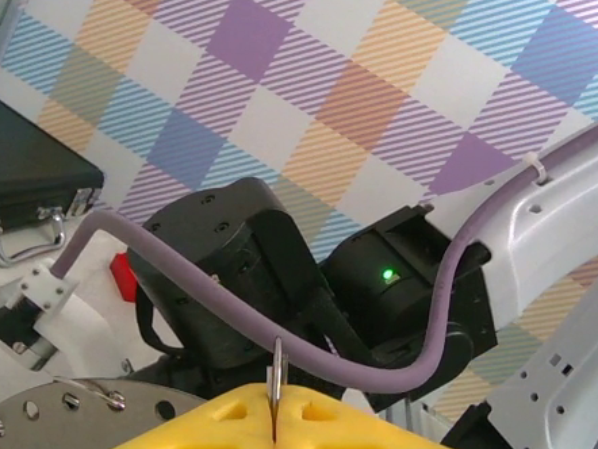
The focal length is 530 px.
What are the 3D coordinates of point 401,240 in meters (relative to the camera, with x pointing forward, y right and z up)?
(0.282, 0.053, -0.008)

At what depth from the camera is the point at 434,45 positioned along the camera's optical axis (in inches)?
26.44

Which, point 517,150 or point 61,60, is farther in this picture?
point 61,60

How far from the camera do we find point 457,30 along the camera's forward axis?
0.67m

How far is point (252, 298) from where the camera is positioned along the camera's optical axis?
213 millimetres

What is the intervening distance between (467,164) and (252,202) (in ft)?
1.75

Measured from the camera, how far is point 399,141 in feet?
2.29

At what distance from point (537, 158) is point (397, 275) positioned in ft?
0.33

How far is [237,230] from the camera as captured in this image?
203mm

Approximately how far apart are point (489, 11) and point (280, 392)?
2.228ft

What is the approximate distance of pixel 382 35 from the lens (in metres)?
0.68

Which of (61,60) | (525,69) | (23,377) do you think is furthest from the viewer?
(61,60)

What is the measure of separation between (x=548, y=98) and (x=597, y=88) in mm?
55

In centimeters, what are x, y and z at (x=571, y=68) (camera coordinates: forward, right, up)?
(65.5, 32.9, 18.9)

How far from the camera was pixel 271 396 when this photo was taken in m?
0.09

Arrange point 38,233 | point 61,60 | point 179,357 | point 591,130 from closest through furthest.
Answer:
1. point 179,357
2. point 591,130
3. point 38,233
4. point 61,60

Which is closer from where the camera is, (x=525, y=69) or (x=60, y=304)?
(x=60, y=304)

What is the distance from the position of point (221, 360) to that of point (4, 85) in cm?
72.7

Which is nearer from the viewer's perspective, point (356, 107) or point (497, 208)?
point (497, 208)

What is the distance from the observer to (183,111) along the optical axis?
2.404ft

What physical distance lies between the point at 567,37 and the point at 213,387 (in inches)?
24.70

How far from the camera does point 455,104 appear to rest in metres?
0.68

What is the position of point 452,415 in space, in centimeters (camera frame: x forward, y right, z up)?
(74.9, 21.2, -26.5)
